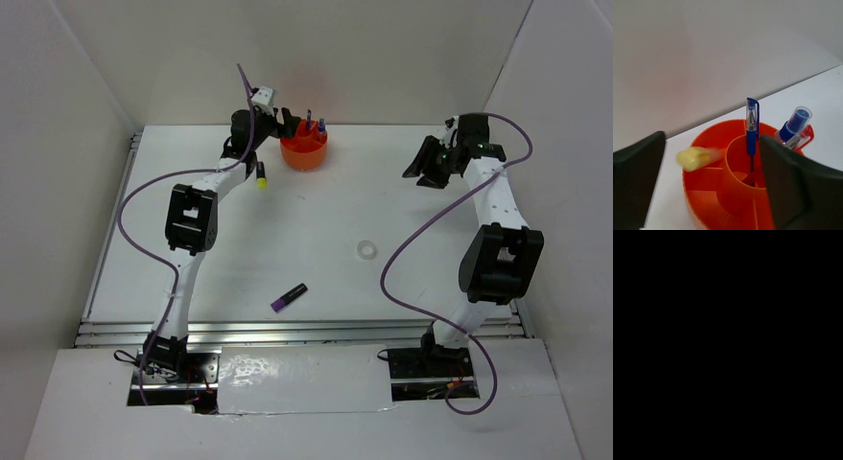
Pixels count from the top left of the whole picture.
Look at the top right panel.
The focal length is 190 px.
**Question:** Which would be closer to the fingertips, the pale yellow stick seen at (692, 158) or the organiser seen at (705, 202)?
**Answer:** The pale yellow stick

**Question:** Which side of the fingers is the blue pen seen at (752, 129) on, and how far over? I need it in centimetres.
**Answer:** Right 4.0 cm

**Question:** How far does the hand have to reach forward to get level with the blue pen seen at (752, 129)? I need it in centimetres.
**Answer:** 3.2 cm

